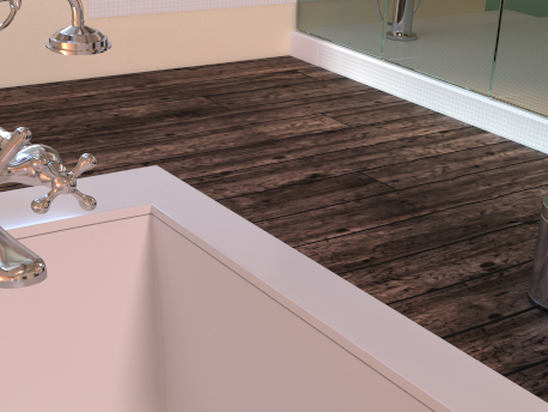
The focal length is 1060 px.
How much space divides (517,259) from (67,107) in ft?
6.65

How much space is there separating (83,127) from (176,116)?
37 cm

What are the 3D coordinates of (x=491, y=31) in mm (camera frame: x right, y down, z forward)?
(844, -678, 4057)

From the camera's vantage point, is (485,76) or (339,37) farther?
(339,37)

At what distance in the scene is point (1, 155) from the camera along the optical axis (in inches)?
46.7

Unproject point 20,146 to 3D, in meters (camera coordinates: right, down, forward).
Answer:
(-0.28, -0.07, 1.19)

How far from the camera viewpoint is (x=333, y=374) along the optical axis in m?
1.22

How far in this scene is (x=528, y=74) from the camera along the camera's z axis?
155 inches

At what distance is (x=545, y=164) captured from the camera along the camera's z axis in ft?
12.4

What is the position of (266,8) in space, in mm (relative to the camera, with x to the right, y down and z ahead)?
(-36, -935, 5039)

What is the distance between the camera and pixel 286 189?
11.4ft

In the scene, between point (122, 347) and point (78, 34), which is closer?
point (78, 34)

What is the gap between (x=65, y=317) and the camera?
1.50 metres

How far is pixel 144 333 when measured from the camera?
1574 millimetres

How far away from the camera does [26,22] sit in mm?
4420

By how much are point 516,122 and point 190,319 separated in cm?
276

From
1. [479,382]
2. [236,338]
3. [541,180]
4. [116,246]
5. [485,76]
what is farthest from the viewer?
[485,76]

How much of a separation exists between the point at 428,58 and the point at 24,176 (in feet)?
11.0

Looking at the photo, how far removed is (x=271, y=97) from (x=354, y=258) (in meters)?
1.64

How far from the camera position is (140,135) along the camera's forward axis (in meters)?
3.94

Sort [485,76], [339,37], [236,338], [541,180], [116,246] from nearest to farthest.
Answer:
[236,338] → [116,246] → [541,180] → [485,76] → [339,37]

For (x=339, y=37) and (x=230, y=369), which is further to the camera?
(x=339, y=37)

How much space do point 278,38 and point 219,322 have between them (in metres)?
3.84
